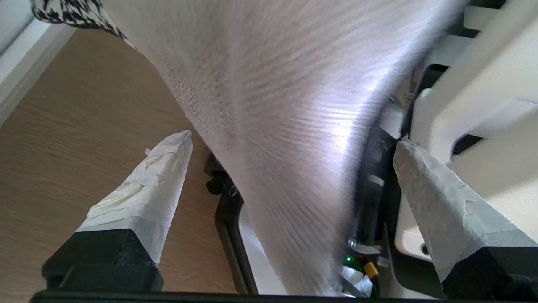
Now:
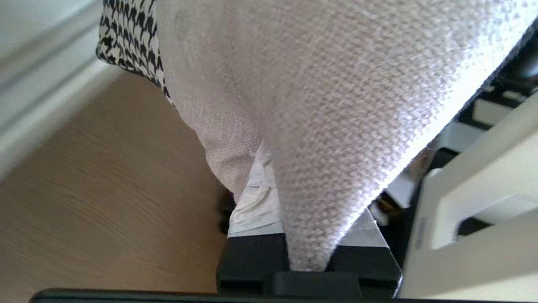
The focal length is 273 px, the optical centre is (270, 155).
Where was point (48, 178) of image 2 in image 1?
[15, 168]
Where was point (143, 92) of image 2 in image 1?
[99, 59]
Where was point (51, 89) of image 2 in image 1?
out of view
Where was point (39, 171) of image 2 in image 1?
[3, 162]
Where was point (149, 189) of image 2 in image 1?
[130, 162]
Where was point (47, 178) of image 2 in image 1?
[14, 168]
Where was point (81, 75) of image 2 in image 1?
[17, 46]
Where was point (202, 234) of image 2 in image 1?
[195, 198]
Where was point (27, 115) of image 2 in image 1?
out of view
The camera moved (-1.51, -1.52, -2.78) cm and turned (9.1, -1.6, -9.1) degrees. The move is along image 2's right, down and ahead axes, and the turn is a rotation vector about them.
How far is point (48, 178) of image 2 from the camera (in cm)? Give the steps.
In image 1: (15, 168)
Lens distortion: too large to triangulate
Estimated depth ≈ 46.5 cm
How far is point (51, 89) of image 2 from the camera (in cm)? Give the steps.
In image 1: out of view, so can't triangulate
Estimated depth ≈ 43.8 cm
